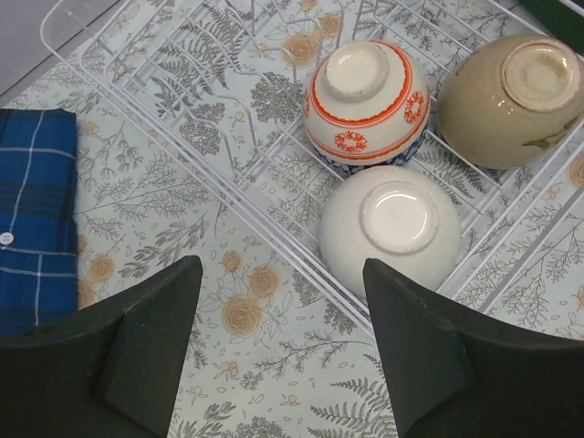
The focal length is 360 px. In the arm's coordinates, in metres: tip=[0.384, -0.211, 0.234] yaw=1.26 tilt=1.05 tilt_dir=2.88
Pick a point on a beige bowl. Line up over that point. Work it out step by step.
Beige bowl: pixel (512, 99)
Spot straight below the gripper: (303, 277)
Gap right in the image ≈ 0.167 m
Gap up in the image ≈ 0.134 m
Image right, in the arm's axes = (cos(yaw), sin(yaw)) = (cos(1.26), sin(1.26)) = (0.306, 0.952)
Image up, in the arm's axes = (-sin(yaw), cos(yaw)) = (-0.952, 0.306)
Move = gap right · image right + gap up · image up = 0.167 · (0.306, 0.952) + 0.134 · (-0.952, 0.306) = (-0.076, 0.200) m
Target = tip + move = (0.384, -0.211) + (-0.076, 0.200) = (0.308, -0.011) m
Length of the move = √((-0.076)² + 0.200²) = 0.214 m
Lined up to begin with (within 0.02 m)? 0.214 ≥ 0.02, so no
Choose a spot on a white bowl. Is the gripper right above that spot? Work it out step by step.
White bowl: pixel (390, 214)
Spot straight below the gripper: (303, 277)
Gap right in the image ≈ 0.068 m
Gap up in the image ≈ 0.043 m
Image right, in the arm's axes = (cos(yaw), sin(yaw)) = (cos(1.26), sin(1.26)) = (0.306, 0.952)
Image up, in the arm's axes = (-sin(yaw), cos(yaw)) = (-0.952, 0.306)
Move = gap right · image right + gap up · image up = 0.068 · (0.306, 0.952) + 0.043 · (-0.952, 0.306) = (-0.020, 0.078) m
Target = tip + move = (0.384, -0.211) + (-0.020, 0.078) = (0.364, -0.133) m
Length of the move = √((-0.020)² + 0.078²) = 0.081 m
Lined up (within 0.02 m)? 0.081 ≥ 0.02, so no
